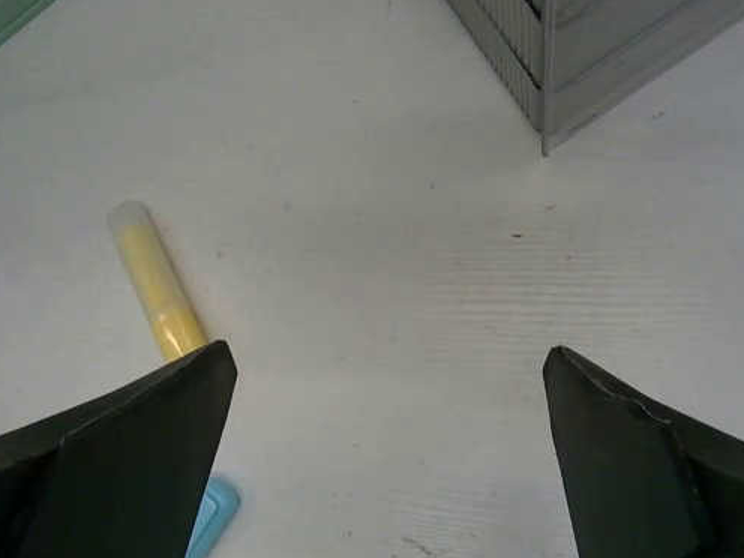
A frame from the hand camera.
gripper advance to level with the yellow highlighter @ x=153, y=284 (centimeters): 12.5
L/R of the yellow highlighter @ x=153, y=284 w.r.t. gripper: left
